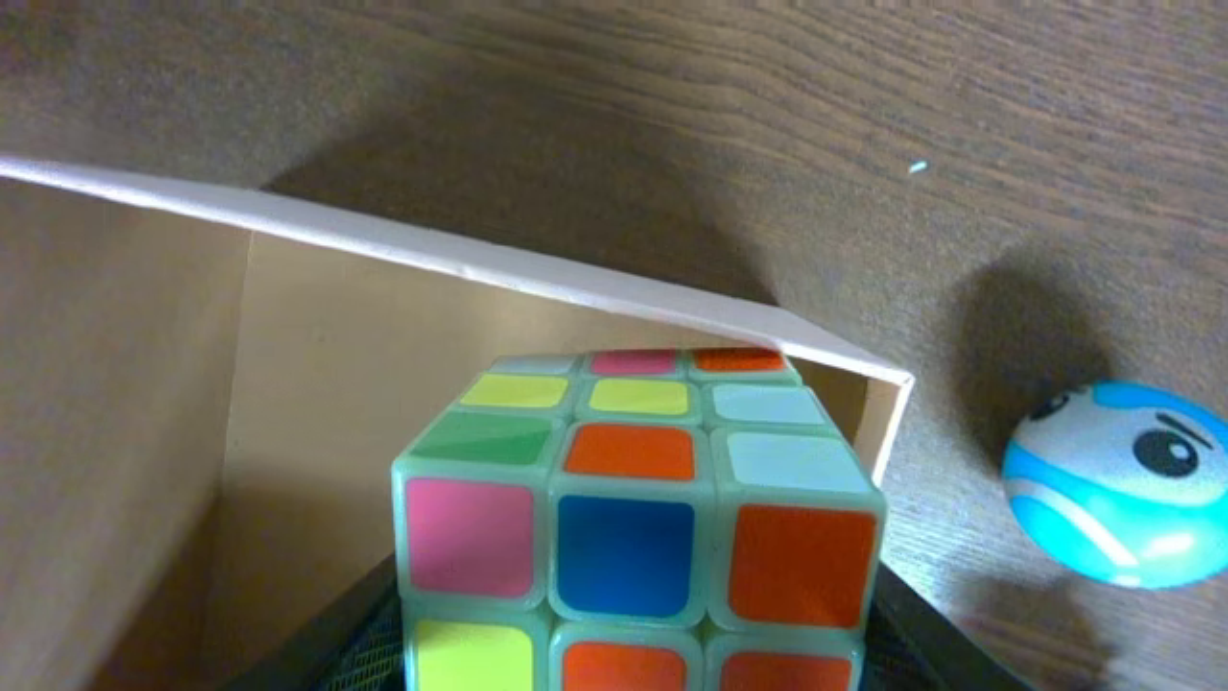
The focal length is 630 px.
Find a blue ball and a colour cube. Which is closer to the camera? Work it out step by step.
Blue ball: at (1117, 482), depth ~ 16.3 cm
Colour cube: at (643, 519), depth ~ 6.8 cm
Comparison: 6.8 < 16.3
Closer to the camera: colour cube
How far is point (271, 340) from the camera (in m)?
0.219
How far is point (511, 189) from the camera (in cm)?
20.8
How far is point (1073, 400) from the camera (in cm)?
18.3
